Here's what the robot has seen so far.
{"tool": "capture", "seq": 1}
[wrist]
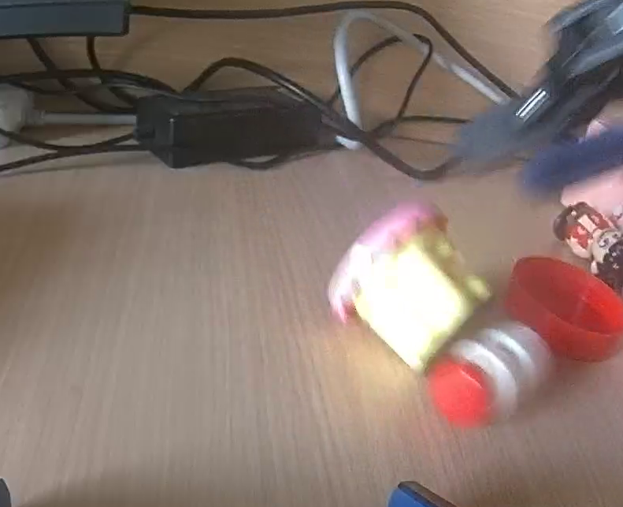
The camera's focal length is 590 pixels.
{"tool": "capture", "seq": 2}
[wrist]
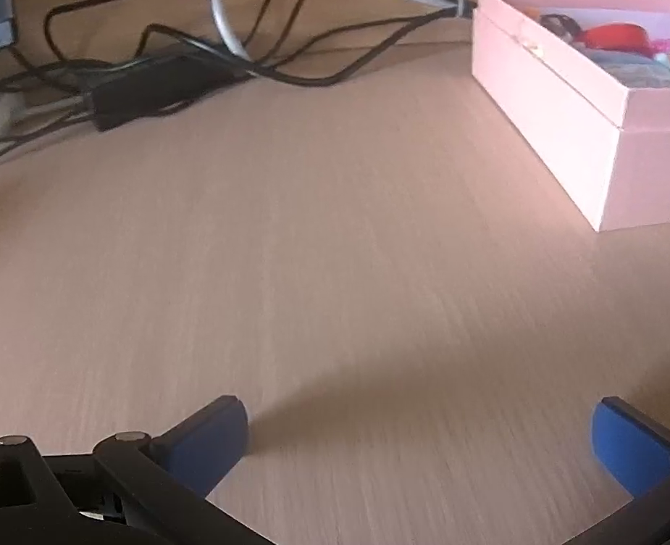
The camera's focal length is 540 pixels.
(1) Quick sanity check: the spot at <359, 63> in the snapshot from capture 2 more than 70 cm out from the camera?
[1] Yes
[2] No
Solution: 2
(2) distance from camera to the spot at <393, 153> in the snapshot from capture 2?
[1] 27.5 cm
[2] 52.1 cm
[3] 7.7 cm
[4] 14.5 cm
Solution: 1
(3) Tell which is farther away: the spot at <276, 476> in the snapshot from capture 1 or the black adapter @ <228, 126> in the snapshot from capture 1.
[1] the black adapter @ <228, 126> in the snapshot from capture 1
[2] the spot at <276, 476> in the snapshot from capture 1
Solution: 1
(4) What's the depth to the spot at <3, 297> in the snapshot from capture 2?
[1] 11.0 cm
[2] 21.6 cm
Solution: 2
